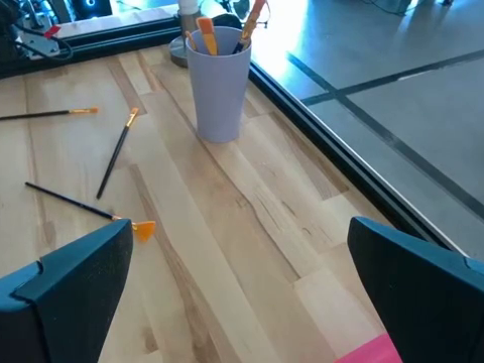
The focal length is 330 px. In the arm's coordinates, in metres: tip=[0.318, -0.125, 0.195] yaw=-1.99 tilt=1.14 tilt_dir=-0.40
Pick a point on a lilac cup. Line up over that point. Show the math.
Lilac cup: at (219, 86)
Spot straight below the gripper: below the picture
Offset right in the picture ≈ -0.014 m
Offset up in the picture ≈ 0.277 m
Picture right, in the arm's axes = (cos(yaw), sin(yaw)) = (cos(-1.99), sin(-1.99)) = (-0.407, -0.913)
Picture up, in the arm's axes = (-sin(yaw), cos(yaw)) = (0.913, -0.407)
Move = offset right × picture right + offset up × picture up = -0.014 × (-0.407, -0.913) + 0.277 × (0.913, -0.407) = (0.259, -0.100) m
Target = tip + move = (0.318, -0.125) + (0.259, -0.100) = (0.577, -0.225) m
Distance to move = √(0.259² + (-0.100)²) = 0.278 m
Lined up to begin with (within 0.02 m)? 0.278 ≥ 0.02, so no
